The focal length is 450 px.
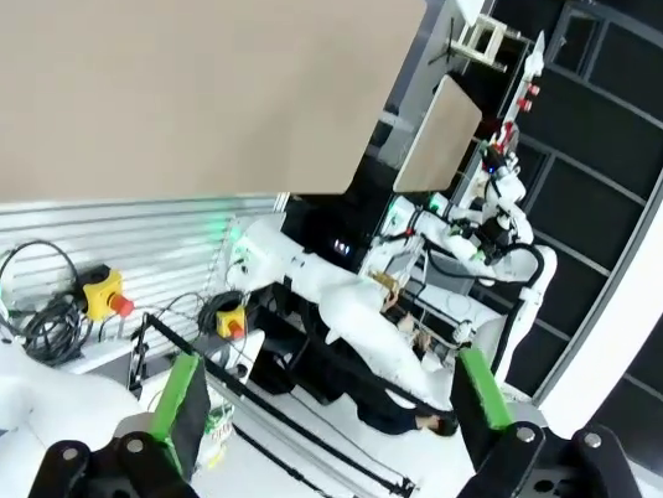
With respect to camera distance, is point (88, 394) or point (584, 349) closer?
point (88, 394)

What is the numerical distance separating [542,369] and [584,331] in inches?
24.88

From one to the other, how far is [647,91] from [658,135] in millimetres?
428

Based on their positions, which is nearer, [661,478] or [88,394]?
[88,394]

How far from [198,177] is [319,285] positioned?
1.551 feet

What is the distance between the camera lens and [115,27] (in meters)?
0.436

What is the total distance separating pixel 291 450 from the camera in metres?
2.811

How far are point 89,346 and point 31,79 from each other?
2.073 ft

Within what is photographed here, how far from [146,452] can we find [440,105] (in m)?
2.101

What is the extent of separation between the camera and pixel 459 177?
3.430 meters

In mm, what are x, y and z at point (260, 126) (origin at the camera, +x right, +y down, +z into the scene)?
(-128, -220, 786)

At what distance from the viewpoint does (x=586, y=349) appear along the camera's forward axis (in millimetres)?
3870

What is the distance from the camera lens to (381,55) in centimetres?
102.7

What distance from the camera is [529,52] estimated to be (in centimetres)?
329.7

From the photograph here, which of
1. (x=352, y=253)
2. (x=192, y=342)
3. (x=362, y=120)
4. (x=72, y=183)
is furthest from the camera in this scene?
(x=352, y=253)

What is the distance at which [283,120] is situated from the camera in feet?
2.741

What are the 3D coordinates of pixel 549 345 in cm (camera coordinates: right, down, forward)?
(222.8, 98.7, 416.5)

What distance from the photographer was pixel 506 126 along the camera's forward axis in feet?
11.109

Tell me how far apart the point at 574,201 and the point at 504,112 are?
1.255m

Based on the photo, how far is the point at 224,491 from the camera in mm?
2360

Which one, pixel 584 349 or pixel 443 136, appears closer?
pixel 443 136

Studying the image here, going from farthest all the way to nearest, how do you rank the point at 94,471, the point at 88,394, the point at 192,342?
the point at 192,342 → the point at 88,394 → the point at 94,471

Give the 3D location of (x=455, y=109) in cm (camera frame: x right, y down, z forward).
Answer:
(64.7, -72.5, 221.2)
